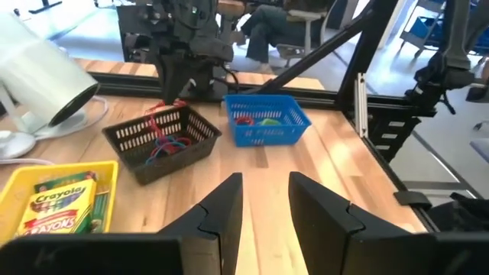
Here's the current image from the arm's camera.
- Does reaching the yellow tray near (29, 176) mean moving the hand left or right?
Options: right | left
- left
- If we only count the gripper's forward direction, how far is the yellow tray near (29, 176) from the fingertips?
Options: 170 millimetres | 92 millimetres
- 170 millimetres
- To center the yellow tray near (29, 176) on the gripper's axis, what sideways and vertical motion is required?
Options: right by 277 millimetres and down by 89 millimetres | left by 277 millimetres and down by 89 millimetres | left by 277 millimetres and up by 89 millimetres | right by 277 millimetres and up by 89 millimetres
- left by 277 millimetres and down by 89 millimetres
